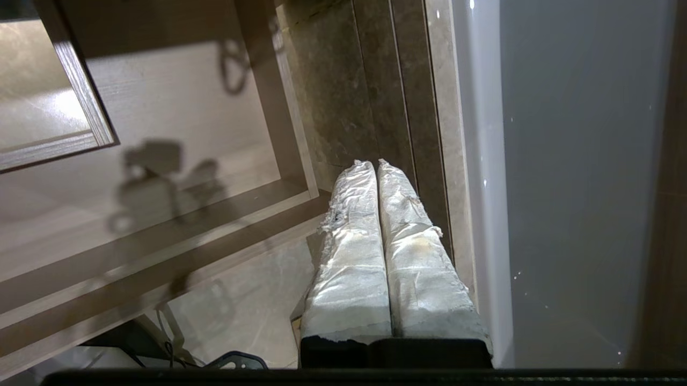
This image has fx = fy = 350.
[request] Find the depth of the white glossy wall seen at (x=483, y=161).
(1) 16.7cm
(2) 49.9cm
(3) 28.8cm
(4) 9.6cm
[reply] 2
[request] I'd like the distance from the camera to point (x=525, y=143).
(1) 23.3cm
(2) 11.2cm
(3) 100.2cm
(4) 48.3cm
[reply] 4
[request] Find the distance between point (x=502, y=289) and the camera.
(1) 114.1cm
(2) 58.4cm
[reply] 2
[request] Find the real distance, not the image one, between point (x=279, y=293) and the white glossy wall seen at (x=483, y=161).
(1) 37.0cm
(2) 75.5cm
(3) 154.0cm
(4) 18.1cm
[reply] 2
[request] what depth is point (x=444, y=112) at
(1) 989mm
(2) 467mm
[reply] 2
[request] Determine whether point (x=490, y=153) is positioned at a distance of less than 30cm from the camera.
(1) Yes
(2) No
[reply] 2
